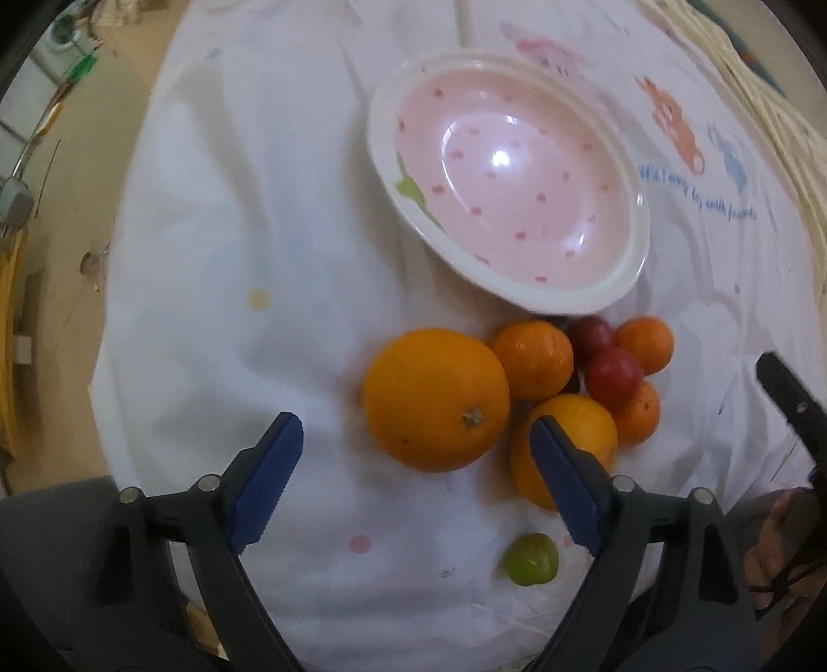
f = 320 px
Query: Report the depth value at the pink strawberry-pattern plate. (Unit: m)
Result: 0.182 m or so.
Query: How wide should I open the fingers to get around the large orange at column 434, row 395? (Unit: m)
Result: 0.058 m, roughly.
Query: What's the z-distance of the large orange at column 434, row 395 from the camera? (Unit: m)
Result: Roughly 0.114 m from the viewpoint.
